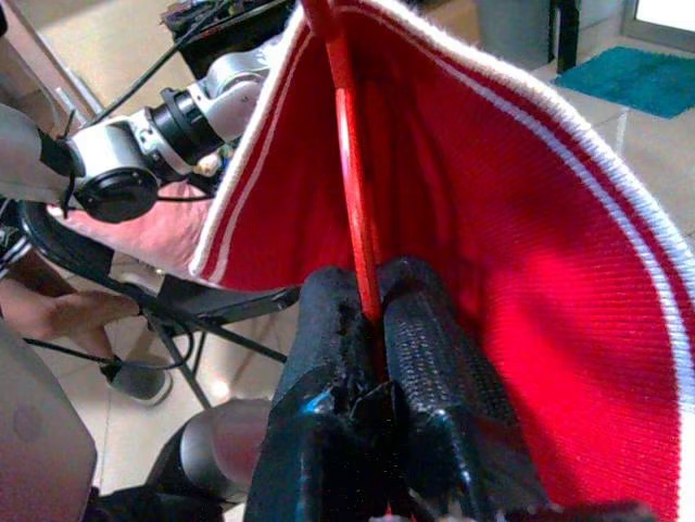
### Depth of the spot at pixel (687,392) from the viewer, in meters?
0.071 meters

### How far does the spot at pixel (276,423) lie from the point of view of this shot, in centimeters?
6.1 centimeters

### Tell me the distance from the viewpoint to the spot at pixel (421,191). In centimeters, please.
12.7 centimeters

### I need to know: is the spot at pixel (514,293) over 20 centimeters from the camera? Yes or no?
No

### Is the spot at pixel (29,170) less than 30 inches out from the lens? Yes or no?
Yes

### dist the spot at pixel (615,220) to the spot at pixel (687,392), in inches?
1.2 inches

